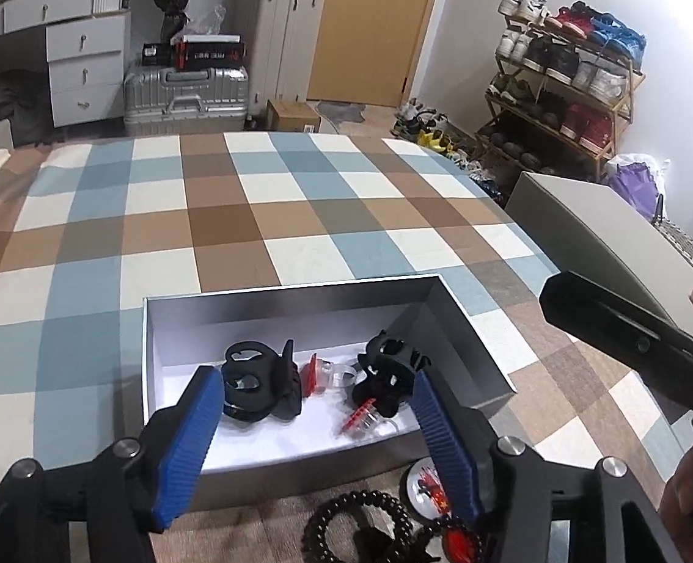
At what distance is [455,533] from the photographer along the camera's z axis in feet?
0.563

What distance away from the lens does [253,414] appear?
188 millimetres

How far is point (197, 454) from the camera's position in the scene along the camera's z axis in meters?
0.083

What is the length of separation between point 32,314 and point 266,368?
19.2cm

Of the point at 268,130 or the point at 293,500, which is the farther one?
the point at 268,130

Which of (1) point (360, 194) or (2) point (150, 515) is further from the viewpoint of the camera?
(1) point (360, 194)

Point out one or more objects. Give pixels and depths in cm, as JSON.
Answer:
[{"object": "open grey box", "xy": [464, 334], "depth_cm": 22.1}, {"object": "red round badge", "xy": [461, 544], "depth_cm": 16.7}, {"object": "checked cloth", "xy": [220, 242], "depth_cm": 31.6}]

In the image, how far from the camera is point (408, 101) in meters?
2.155

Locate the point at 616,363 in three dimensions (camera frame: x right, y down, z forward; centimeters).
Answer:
(28.9, 8.5, 31.7)

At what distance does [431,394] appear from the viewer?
3.87 inches

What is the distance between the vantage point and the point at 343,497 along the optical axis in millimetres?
175

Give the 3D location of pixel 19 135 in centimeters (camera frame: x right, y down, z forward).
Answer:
(-142.5, -65.2, 109.0)

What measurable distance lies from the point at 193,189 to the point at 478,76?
2.062 m

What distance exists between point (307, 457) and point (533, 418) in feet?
0.649

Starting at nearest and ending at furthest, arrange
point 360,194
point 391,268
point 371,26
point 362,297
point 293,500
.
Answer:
point 293,500 < point 362,297 < point 391,268 < point 360,194 < point 371,26

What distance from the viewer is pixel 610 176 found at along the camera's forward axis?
113.8 cm

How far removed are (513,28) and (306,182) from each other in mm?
1574

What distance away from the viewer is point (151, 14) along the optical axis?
4.226 ft
